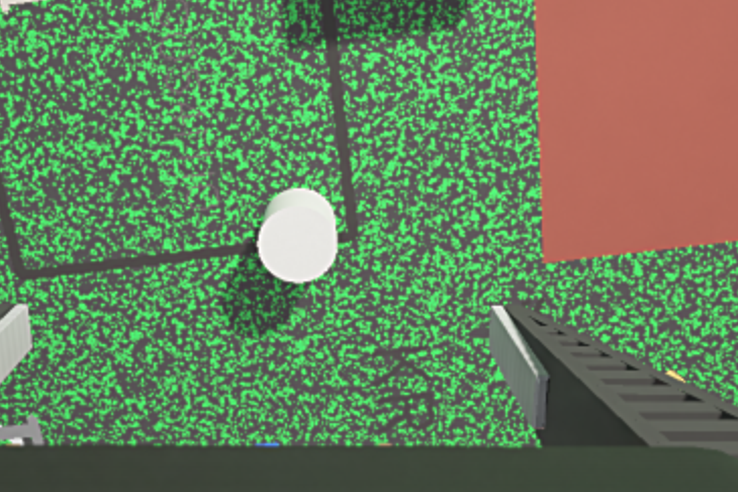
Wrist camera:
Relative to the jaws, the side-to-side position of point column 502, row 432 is 7 cm to the right.
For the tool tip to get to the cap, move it 1 cm to the right, 0 cm up and 7 cm forward.
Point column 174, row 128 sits 10 cm from the gripper's fingertips.
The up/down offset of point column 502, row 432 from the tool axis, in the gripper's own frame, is 7 cm down.
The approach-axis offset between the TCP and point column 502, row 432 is 10 cm.
